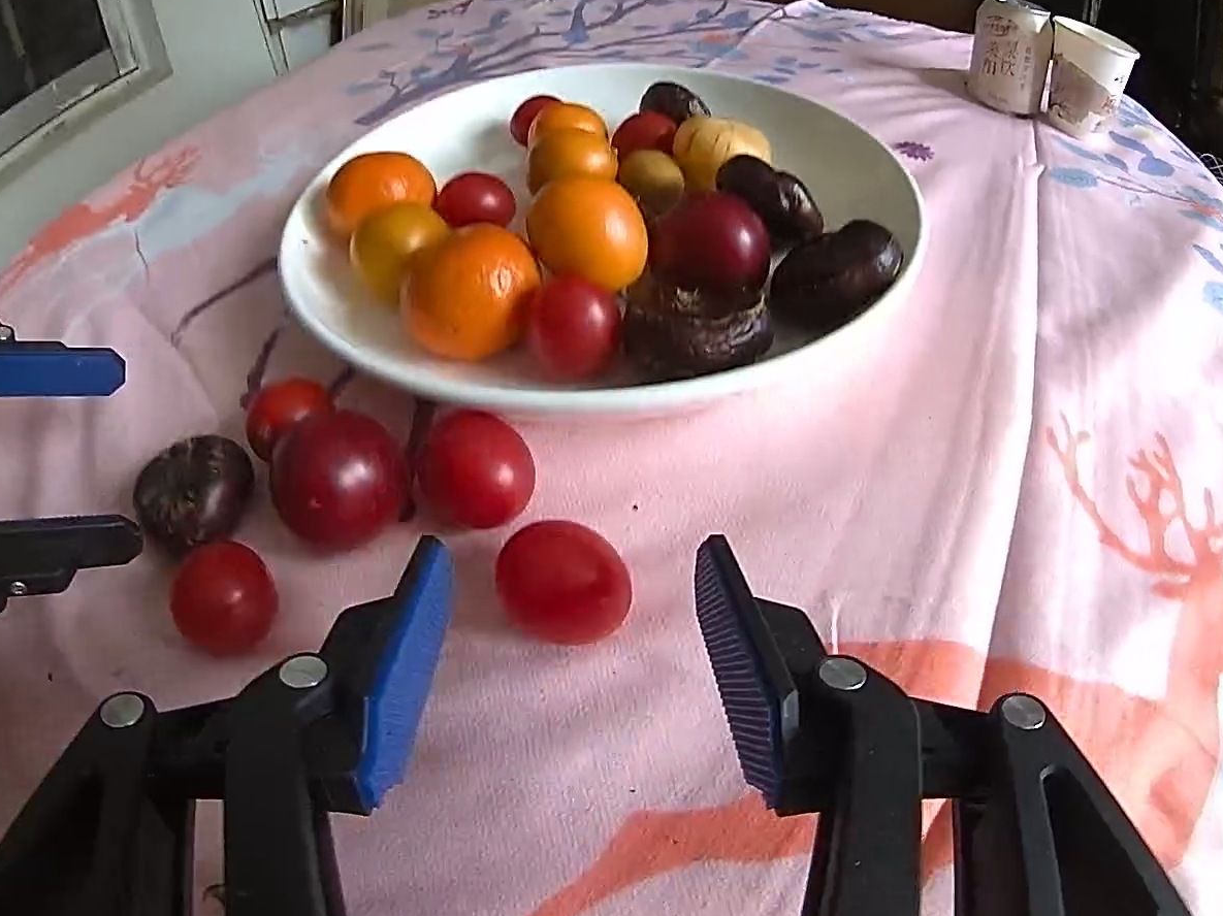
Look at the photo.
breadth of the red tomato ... 1.2 in.
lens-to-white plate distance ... 8.9 in.
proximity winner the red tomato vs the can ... The red tomato.
